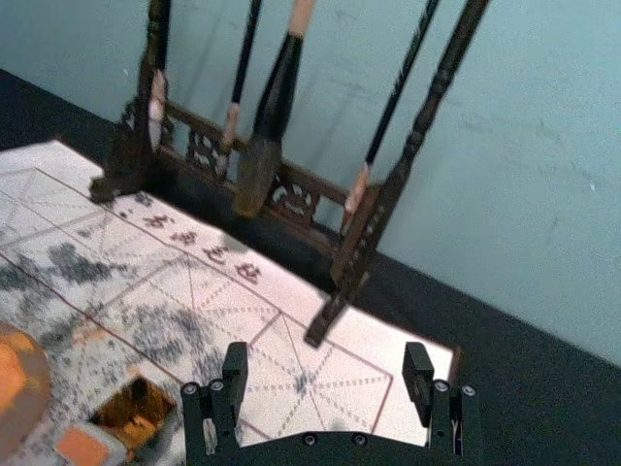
> Could you check if pixel [81, 287] is closer to the camera than 17 centimetres?
no
> Could you check if pixel [551, 186] is closer to the camera than 20 centimetres?
no
> Could you check if pixel [71, 260] is closer to the camera than 20 centimetres?
no
